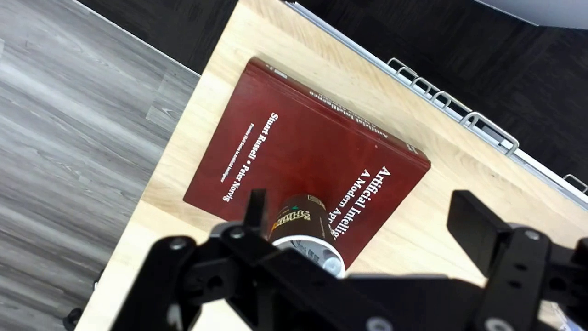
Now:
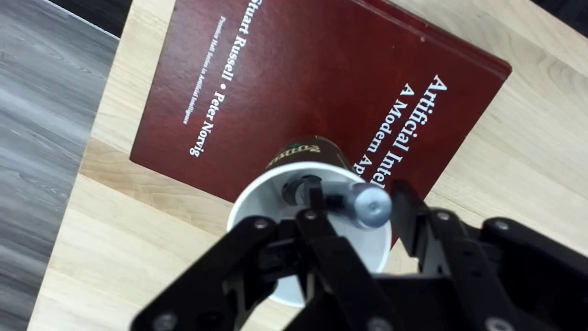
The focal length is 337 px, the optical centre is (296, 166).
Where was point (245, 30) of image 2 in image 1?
[266, 132]
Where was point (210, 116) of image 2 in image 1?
[238, 179]
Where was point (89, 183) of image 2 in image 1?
[147, 206]
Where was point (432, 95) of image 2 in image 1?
[381, 177]
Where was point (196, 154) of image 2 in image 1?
[227, 200]
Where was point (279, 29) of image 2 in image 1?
[287, 133]
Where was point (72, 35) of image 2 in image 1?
[93, 30]
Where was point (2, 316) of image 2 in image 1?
[16, 275]
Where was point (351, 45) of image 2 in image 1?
[331, 145]
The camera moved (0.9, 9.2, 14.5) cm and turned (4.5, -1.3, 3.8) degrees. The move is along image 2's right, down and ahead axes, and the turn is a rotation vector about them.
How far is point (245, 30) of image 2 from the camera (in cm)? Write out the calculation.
Match in image 1: (266, 132)
Lens distortion: small
Corrected for the turn = (266, 132) rotated by (-4.5, 1.3, -3.8) degrees = (273, 160)
Disparity in y = 160 - 30 = 130 px
Pixels from centre = 160 - 166 = -6 px
Depth = (focal length * move down - pixels from centre * move ahead) / disparity = (337 * 9.2 - (-6) * 14.5) / 130 = (3100.4 - (-87)) / 130 = 3187.4 / 130 = 24.5 cm
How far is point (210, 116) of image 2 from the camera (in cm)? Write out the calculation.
Match in image 1: (238, 179)
Lens distortion: small
Corrected for the turn = (238, 179) rotated by (-4.5, 1.3, -3.8) degrees = (247, 209)
Disparity in y = 209 - 116 = 93 px
Pixels from centre = 209 - 166 = 43 px
Depth = (focal length * move down - pixels from centre * move ahead) / disparity = (337 * 9.2 - 43 * 14.5) / 93 = (3100.4 - 623.5) / 93 = 2476.9 / 93 = 26.6 cm
